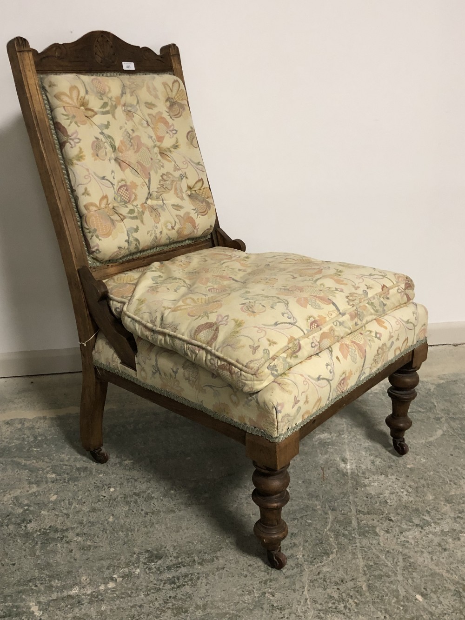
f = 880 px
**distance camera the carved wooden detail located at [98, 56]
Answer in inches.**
Close to 71.4 inches.

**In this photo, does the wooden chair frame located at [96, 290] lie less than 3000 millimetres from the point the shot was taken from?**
Yes

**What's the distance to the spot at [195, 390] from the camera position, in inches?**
61.3 inches from the camera.

